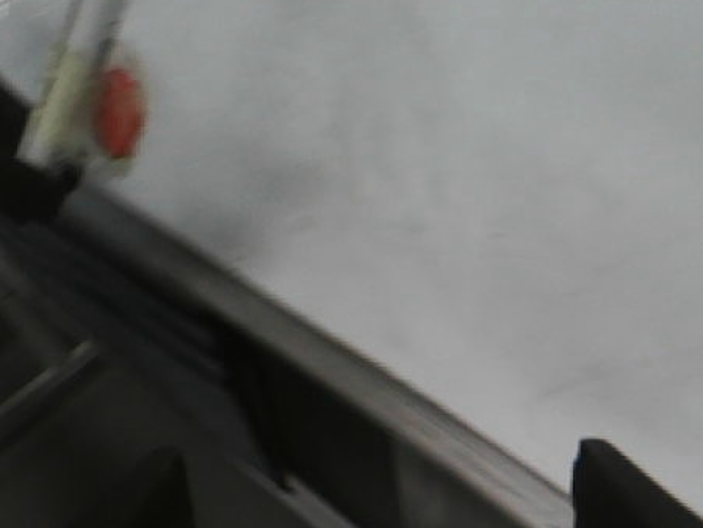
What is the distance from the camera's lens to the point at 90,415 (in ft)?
4.319

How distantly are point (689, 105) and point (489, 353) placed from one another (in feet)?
0.336

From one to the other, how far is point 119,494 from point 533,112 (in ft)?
0.655

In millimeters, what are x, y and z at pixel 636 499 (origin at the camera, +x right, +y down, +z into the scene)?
(34, 28, 90)

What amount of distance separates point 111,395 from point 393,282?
3.786ft

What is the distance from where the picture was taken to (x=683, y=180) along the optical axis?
231mm

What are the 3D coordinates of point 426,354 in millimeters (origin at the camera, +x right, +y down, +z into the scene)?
(28, 34, 282)

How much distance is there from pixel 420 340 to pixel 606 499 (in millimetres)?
190

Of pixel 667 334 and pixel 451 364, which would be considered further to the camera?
pixel 451 364

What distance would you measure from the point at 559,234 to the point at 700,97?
0.191ft

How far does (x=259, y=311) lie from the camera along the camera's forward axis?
0.322 m

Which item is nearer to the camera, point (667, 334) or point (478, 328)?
point (667, 334)

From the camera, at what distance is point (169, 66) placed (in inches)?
13.69

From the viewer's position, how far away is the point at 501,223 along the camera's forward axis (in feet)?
0.864

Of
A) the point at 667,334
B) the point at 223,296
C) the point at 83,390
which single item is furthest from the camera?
the point at 83,390

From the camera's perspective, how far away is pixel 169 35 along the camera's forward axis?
346 millimetres

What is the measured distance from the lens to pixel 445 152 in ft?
0.900

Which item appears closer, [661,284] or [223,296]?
[661,284]

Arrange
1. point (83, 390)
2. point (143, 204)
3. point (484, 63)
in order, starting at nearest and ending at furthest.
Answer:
point (484, 63) → point (143, 204) → point (83, 390)

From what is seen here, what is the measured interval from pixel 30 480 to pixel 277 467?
771 mm

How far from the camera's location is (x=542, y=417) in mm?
258

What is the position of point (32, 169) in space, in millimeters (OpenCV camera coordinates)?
(-106, -31, 263)

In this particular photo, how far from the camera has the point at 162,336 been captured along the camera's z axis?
577 mm
